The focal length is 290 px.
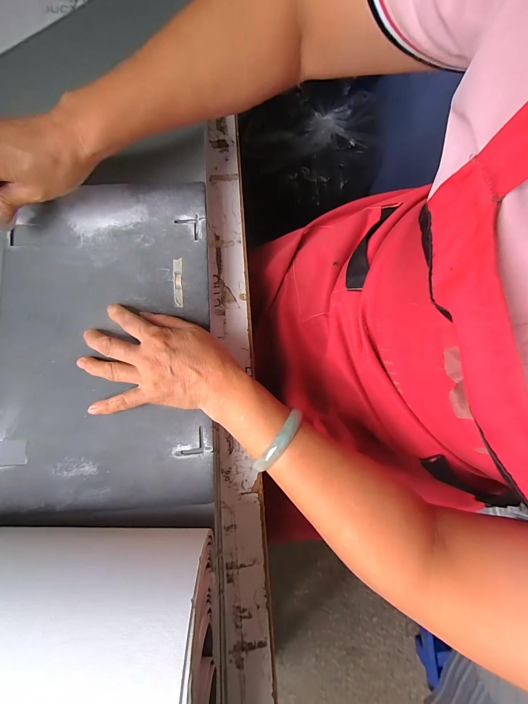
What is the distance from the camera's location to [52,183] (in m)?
0.253

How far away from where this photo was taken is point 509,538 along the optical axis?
201mm

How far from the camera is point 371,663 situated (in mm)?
950

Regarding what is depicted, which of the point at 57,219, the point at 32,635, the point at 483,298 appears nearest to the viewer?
the point at 483,298

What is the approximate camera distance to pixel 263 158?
0.700m

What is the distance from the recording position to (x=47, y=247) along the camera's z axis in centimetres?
30.6

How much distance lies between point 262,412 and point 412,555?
0.146 m

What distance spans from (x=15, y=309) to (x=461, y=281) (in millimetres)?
400

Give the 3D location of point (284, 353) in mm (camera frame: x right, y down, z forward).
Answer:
(29, 1, 418)

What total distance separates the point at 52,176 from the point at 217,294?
19.3 cm

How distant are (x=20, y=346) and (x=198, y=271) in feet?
0.664

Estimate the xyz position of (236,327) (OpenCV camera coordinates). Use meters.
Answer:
(-0.035, -0.031, 0.354)

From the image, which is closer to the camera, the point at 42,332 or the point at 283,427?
the point at 283,427

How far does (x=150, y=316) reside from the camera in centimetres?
29.3

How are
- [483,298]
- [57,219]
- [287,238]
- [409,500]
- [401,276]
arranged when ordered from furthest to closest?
1. [287,238]
2. [57,219]
3. [401,276]
4. [409,500]
5. [483,298]

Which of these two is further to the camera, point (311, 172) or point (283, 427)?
point (311, 172)

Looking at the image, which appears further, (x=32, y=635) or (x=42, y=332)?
(x=32, y=635)

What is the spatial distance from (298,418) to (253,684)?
0.289 m

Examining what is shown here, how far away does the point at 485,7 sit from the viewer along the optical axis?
0.154 m

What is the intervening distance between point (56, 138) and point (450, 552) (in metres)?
0.444

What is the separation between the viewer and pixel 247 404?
26.1cm

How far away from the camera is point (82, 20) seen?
0.348m

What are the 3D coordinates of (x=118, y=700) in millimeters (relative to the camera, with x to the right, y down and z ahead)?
(-269, 640, 536)
